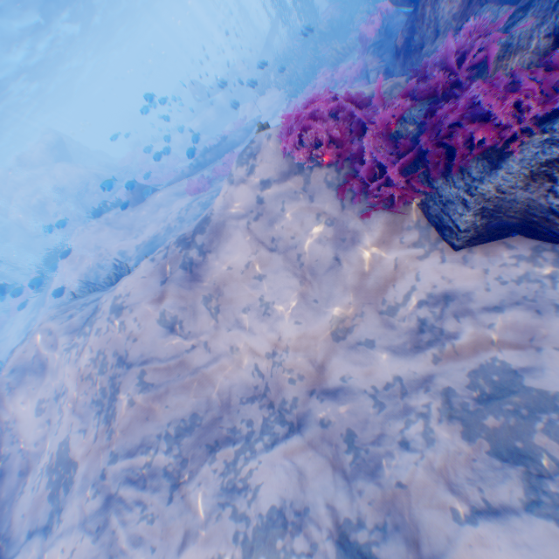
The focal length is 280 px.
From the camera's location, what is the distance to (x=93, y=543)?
4277 millimetres

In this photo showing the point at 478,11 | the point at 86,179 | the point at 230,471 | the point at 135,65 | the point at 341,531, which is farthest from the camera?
the point at 135,65

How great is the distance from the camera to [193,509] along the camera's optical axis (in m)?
4.02

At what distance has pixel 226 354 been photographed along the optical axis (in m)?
4.98

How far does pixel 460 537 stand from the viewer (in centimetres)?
281

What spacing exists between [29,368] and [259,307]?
6886 millimetres

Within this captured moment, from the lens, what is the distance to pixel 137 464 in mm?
4539

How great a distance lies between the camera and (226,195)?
5445 mm

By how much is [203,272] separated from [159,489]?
11.6 feet

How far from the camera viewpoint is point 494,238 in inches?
157

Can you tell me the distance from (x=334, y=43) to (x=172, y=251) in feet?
55.8

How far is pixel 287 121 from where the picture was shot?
177 inches

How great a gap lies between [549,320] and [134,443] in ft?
20.7

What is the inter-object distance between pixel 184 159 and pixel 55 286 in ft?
55.0

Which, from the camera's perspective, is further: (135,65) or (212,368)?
(135,65)

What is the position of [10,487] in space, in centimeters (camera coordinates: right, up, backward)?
(-622, -482, -647)

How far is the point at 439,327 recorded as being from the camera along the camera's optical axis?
3889 millimetres

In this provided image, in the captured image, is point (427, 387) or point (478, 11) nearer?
point (427, 387)

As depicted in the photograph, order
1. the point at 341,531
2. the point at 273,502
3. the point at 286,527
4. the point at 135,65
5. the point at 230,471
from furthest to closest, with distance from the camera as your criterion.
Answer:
the point at 135,65
the point at 230,471
the point at 273,502
the point at 286,527
the point at 341,531

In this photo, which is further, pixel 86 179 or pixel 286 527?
pixel 86 179

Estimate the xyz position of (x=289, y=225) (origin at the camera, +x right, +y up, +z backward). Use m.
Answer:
(0.18, 0.95, -4.93)

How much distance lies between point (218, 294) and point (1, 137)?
160 feet

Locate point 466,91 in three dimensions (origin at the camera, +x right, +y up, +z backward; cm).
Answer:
(226, 227, -338)
